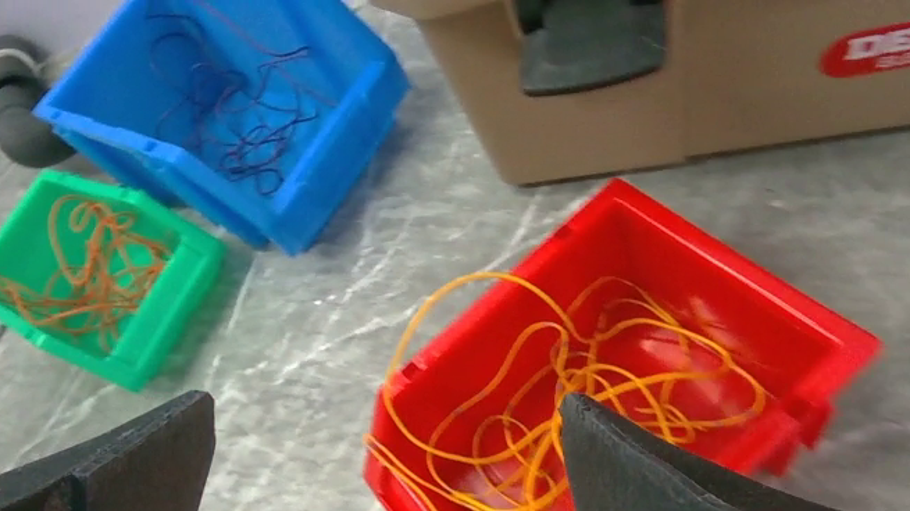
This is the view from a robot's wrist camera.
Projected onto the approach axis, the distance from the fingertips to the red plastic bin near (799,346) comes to 2.1 in.
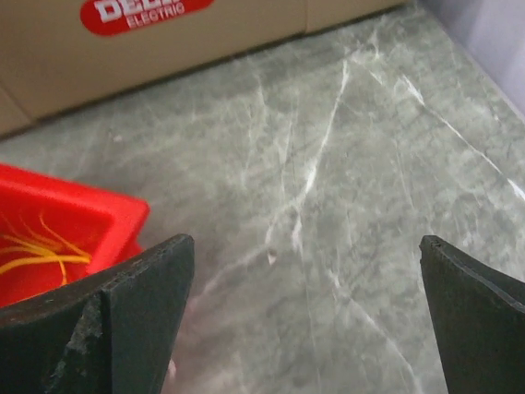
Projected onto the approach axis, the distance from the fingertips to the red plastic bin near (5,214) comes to 1.0 in.
